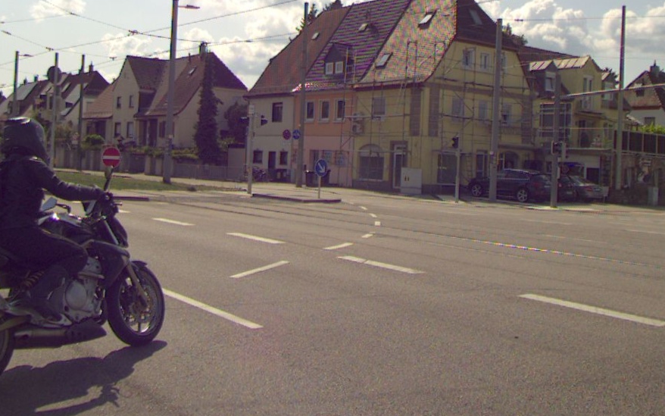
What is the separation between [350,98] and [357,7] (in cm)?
914

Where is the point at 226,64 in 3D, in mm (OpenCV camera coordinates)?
(-10058, -13089, 69238)

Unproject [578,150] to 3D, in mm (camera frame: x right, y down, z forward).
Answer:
(14945, -3504, 47593)

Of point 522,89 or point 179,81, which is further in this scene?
point 179,81

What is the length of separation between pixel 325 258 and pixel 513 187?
32.6 metres

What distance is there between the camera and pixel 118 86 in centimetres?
7436

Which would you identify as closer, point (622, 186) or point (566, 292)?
point (566, 292)

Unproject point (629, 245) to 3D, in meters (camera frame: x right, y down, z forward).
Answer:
(5.46, 0.62, 14.68)

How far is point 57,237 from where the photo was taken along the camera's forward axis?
16.0 ft

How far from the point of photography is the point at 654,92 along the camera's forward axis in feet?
222

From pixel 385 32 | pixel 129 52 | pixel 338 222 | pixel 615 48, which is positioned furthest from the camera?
pixel 129 52

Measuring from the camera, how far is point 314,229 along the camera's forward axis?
44.6 feet

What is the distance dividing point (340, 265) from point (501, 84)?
40.8m

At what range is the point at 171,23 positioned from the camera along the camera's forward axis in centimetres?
3525

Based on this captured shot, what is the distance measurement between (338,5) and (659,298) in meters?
49.7

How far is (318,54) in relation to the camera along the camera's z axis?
52.8m

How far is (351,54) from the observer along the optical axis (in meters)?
46.7

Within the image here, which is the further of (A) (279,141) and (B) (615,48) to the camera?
(A) (279,141)

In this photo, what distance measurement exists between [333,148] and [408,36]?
9699mm

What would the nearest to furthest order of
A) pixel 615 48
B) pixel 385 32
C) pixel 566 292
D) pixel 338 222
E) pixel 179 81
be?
pixel 566 292 < pixel 338 222 < pixel 615 48 < pixel 385 32 < pixel 179 81

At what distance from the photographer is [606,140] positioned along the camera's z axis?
4602cm

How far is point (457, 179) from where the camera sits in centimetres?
4532

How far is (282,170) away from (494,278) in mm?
44316
